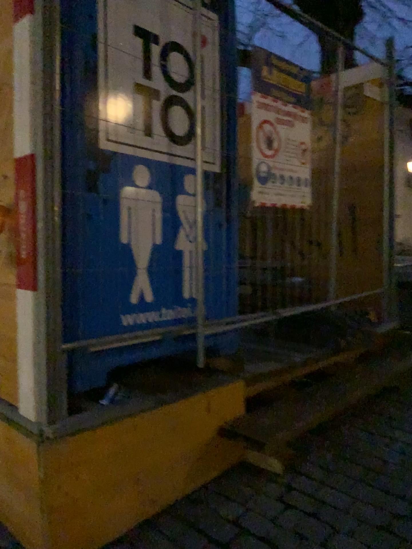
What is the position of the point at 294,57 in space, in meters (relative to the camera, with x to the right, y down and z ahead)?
(0.55, -1.29, 2.81)

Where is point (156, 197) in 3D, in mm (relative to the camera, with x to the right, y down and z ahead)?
(-229, -336, 2162)

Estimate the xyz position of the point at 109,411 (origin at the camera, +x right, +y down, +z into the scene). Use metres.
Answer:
(-0.39, 0.58, 1.85)

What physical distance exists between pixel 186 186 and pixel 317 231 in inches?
88.0

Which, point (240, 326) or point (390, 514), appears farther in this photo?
point (240, 326)

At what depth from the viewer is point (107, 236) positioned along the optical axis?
77.6 inches

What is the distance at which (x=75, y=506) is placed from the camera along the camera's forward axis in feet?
5.64

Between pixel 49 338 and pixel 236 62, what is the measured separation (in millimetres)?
1771

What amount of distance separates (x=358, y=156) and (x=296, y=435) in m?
2.49

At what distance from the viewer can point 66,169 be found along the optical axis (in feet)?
5.94

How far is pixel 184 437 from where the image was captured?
2127mm

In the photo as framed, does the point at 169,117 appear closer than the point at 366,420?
Yes

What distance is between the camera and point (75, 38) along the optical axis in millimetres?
1824

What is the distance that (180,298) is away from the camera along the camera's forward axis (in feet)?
7.59

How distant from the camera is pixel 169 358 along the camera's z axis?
8.69 feet

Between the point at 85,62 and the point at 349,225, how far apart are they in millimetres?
2755

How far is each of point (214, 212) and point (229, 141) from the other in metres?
0.41

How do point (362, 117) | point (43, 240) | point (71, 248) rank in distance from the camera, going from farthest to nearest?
1. point (362, 117)
2. point (71, 248)
3. point (43, 240)

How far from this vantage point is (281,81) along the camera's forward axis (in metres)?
2.70

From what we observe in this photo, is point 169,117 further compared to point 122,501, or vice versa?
point 169,117

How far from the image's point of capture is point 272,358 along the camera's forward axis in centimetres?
292

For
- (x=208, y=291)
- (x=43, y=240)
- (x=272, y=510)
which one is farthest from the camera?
(x=208, y=291)

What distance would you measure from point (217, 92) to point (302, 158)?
782 mm
